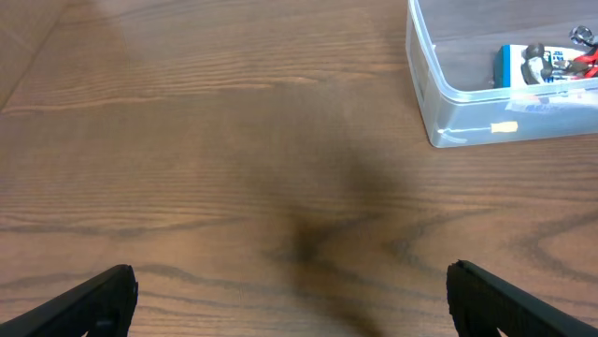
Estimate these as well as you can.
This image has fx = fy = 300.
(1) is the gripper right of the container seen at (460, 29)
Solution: nope
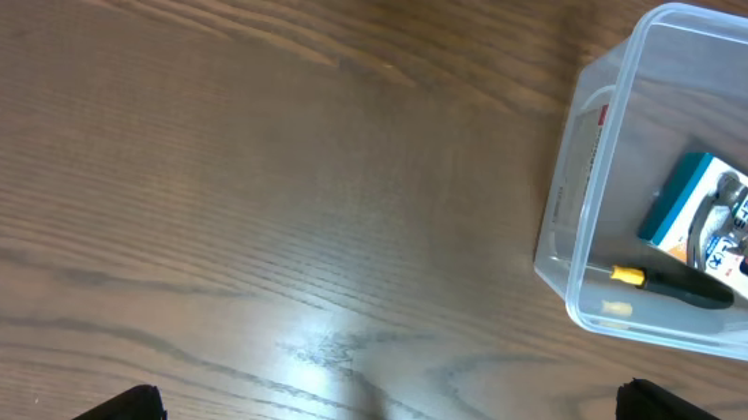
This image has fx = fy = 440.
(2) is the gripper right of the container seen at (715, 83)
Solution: nope
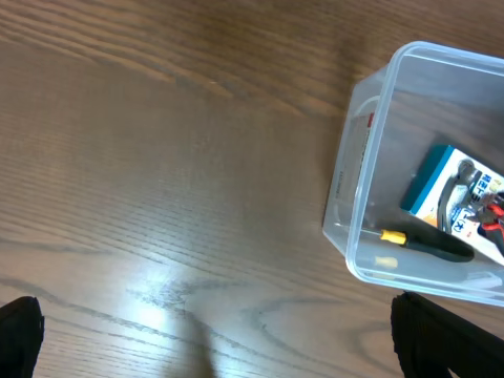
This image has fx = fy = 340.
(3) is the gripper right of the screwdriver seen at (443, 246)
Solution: nope
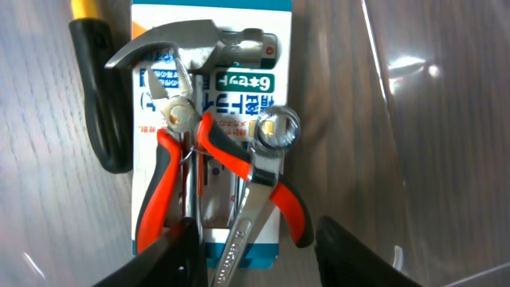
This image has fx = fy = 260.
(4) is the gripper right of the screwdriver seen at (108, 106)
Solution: yep
